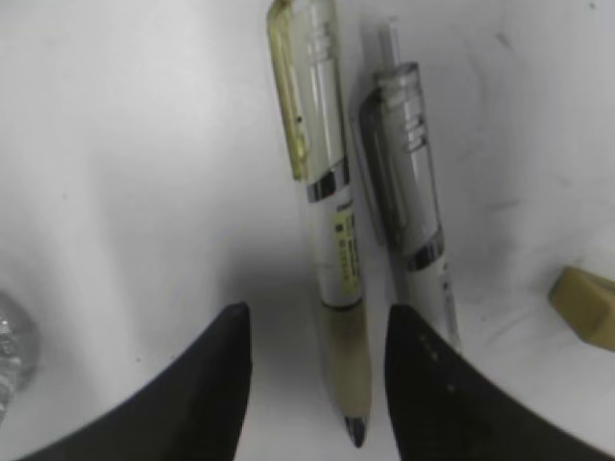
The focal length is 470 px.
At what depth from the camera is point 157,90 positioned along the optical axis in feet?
0.376

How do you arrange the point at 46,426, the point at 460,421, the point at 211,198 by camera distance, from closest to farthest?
the point at 460,421, the point at 211,198, the point at 46,426

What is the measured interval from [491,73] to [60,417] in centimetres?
16.4

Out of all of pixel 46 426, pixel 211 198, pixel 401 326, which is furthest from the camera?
pixel 46 426

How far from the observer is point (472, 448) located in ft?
0.210

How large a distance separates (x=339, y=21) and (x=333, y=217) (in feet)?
0.151

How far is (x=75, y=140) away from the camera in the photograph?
0.119 metres

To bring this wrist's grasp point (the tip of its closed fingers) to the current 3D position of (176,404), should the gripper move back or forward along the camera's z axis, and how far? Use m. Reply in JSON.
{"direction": "back", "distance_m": 0.045}

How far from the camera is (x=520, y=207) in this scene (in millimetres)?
126

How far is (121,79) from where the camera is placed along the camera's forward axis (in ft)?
0.373

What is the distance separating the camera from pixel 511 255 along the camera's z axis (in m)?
0.131

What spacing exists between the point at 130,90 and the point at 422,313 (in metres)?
0.095

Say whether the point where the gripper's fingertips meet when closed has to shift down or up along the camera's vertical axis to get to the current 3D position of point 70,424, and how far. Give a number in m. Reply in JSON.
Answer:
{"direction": "down", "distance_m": 0.034}

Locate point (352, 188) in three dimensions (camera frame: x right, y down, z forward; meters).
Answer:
(0.011, -0.006, 0.120)

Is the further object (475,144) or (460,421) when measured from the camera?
(475,144)

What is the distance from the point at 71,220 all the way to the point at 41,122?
0.087ft

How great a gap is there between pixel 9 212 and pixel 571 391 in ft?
0.567

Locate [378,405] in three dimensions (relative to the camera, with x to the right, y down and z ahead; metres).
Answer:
(0.023, 0.062, 0.152)

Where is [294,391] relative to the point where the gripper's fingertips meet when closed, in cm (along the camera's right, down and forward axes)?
(-0.7, 2.1, 3.0)

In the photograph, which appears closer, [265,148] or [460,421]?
[460,421]

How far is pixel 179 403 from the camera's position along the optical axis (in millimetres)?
75

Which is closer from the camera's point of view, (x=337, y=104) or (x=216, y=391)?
(x=216, y=391)

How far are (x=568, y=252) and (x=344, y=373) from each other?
71 millimetres

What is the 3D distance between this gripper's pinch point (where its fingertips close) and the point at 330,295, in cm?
1.5

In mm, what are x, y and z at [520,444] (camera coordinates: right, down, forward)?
(29, 31, 64)

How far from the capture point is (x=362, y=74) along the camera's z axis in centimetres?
11.2

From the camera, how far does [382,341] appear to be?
0.465 feet
